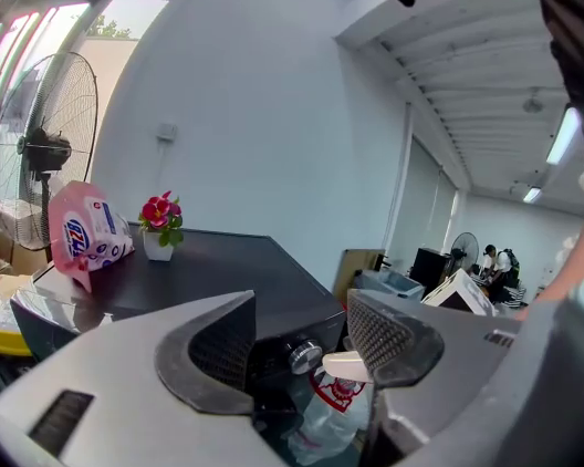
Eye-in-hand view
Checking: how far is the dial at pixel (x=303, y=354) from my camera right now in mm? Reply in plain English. Maybe 240 millimetres.
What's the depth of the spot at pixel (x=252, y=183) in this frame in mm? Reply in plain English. Close to 906 millimetres.
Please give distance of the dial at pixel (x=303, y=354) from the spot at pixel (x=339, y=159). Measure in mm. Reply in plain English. Approximately 1189 millimetres.
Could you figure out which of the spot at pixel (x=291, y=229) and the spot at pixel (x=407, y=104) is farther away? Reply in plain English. The spot at pixel (x=407, y=104).
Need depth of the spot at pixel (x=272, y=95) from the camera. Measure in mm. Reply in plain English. Depth: 781 millimetres.
